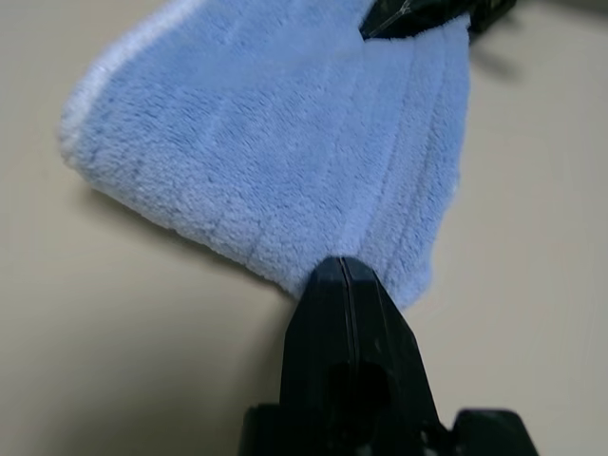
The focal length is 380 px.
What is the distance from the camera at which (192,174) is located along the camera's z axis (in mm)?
109

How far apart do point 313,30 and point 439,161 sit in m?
0.081

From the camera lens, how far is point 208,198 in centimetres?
11.0

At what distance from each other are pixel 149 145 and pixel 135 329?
0.055 meters

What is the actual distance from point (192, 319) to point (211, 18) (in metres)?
0.108

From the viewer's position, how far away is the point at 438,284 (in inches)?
5.01

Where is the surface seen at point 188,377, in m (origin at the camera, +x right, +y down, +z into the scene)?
(-0.032, 0.042, 0.106)

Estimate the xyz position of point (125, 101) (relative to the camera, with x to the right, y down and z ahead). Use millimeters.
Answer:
(-50, -38, 106)

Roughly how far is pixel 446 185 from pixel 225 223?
8.2 cm

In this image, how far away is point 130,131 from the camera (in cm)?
10.5

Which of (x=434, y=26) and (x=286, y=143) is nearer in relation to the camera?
(x=286, y=143)

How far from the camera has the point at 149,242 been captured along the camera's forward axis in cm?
12.6

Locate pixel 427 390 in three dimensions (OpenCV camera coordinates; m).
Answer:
(0.024, 0.030, 0.069)

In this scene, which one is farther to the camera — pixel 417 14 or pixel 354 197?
pixel 417 14

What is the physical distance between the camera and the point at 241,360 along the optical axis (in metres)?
0.109

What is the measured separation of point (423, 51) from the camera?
0.569 feet

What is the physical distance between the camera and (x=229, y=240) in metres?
0.113

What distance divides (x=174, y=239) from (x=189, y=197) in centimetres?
2.4

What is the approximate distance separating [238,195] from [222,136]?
0.020 meters

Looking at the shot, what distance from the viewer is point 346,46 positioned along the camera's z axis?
0.164 metres

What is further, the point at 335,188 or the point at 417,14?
the point at 417,14
